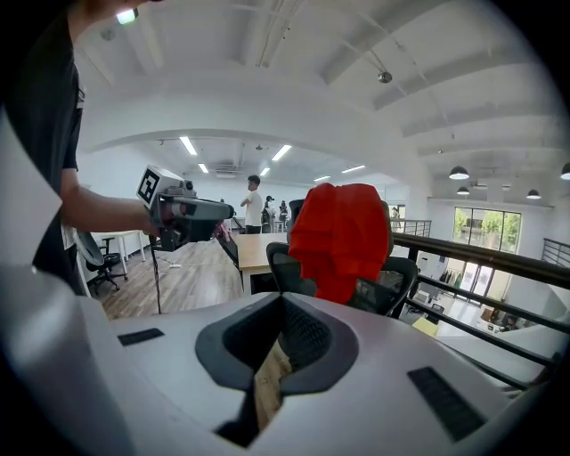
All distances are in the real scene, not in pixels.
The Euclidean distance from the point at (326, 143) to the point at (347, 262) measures 8 ft.
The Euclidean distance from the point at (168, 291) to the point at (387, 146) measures 18 ft.
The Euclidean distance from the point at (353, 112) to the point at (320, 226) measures 11 ft.
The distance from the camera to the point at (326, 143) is 7 ft.
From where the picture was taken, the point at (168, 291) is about 5 ft away.
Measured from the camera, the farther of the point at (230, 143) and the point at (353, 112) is the point at (230, 143).
